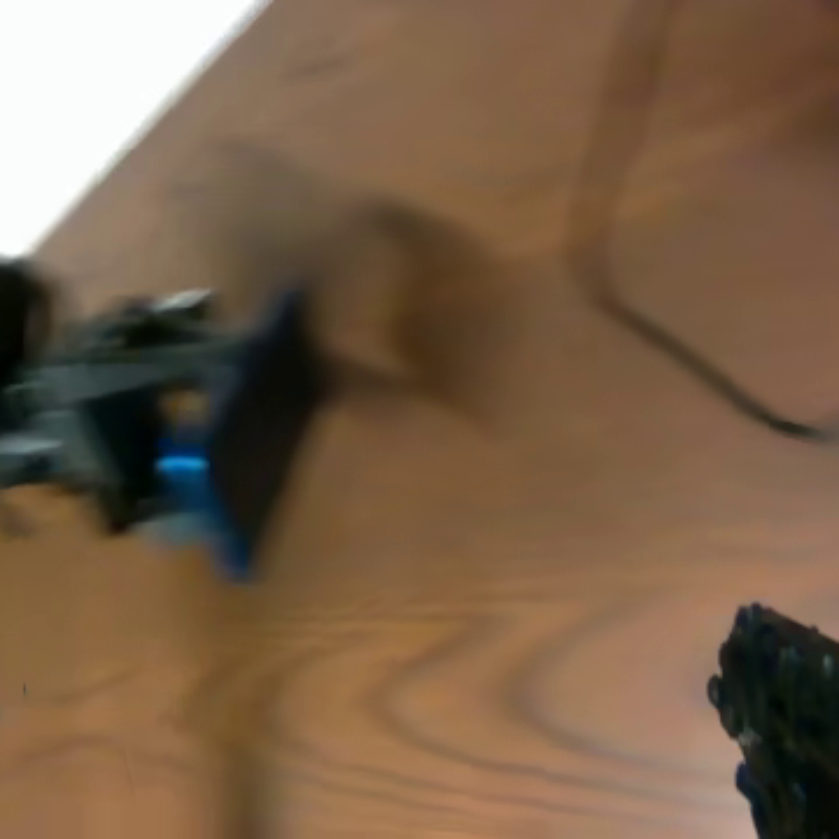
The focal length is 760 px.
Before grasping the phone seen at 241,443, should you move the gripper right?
nope
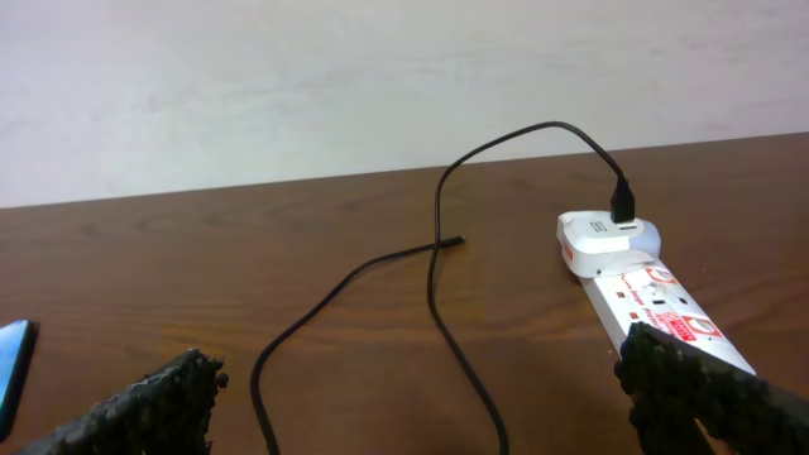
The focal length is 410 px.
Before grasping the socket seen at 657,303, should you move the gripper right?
yep
